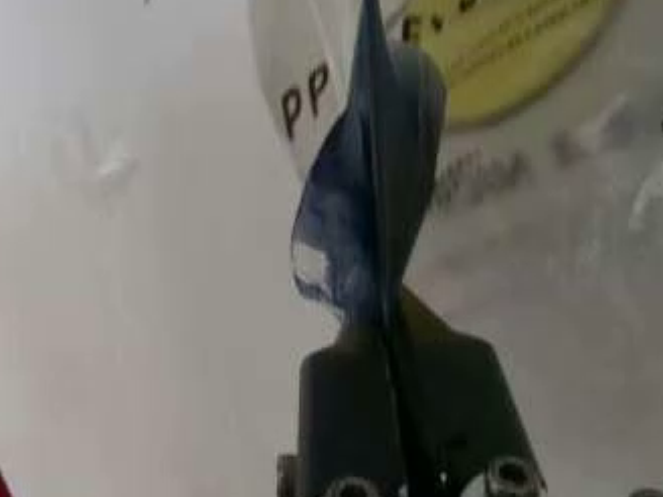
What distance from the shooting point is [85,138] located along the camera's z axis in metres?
0.535

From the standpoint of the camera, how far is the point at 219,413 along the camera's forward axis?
553mm

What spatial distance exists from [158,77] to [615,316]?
32.2 cm

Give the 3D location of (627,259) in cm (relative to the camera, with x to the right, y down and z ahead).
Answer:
(14.8, 0.5, 33.3)

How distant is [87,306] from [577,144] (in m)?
0.459

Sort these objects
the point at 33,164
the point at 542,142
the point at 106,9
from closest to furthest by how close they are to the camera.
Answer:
1. the point at 542,142
2. the point at 106,9
3. the point at 33,164

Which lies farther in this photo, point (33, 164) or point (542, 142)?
point (33, 164)

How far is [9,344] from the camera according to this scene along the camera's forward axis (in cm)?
72.0

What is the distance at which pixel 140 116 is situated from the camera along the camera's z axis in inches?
19.43

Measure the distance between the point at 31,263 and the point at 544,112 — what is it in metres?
0.513

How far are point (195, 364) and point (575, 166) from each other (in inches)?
13.44

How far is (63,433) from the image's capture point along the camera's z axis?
2.366 ft

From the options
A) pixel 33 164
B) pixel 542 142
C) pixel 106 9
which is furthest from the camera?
pixel 33 164

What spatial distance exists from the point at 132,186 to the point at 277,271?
5.55 inches

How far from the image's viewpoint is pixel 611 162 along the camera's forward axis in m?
0.319

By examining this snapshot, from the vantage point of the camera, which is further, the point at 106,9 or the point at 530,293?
the point at 106,9

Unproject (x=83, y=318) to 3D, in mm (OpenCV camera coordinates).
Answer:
(-238, 50, 621)

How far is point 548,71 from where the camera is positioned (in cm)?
31.1

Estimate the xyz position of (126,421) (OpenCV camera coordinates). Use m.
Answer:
(-0.204, 0.129, 0.640)

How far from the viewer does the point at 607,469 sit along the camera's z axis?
376mm

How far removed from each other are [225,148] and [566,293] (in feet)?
0.777

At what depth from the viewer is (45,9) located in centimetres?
51.4
